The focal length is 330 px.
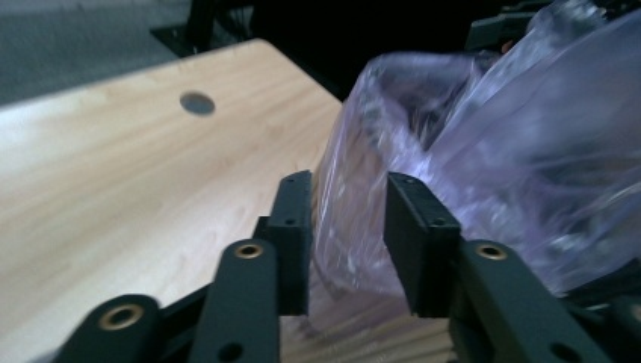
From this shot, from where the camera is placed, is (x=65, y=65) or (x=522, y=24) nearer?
(x=522, y=24)

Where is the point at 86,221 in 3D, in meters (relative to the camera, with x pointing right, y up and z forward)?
(-0.225, -0.038, 0.314)

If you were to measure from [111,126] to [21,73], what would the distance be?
1117 millimetres

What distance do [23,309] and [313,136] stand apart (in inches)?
15.76

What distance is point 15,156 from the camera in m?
0.32

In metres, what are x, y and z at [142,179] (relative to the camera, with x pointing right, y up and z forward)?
(-0.198, 0.003, 0.365)

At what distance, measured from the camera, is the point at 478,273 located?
63mm

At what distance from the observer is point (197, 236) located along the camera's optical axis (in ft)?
1.16

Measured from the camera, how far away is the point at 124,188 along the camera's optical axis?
13.78 inches

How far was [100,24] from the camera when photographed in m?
1.44

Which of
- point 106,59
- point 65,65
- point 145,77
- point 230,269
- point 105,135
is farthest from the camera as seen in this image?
point 106,59

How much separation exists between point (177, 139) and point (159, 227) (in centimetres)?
12.9

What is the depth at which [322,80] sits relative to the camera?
58.71 inches

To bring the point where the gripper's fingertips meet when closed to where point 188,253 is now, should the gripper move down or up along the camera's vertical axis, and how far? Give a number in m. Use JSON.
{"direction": "down", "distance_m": 0.066}

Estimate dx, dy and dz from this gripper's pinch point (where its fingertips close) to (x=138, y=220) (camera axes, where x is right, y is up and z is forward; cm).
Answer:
(-19.7, -3.2, 22.2)

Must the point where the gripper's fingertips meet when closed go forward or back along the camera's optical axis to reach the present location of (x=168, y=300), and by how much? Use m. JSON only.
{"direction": "forward", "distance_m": 0.190}

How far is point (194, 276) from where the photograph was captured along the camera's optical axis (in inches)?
12.83

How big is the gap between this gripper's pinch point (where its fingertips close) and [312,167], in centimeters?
38.3

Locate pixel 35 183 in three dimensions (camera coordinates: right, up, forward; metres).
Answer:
(-0.276, -0.002, 0.315)

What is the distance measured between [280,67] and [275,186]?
0.29 m

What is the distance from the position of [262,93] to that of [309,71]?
40.18 inches

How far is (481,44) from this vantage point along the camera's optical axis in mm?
325

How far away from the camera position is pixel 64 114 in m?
0.37

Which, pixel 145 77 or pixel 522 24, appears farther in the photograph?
pixel 145 77

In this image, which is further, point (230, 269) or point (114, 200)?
point (114, 200)

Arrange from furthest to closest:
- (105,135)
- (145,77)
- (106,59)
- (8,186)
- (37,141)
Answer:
(106,59), (145,77), (105,135), (37,141), (8,186)

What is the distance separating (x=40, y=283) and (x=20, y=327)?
34 millimetres
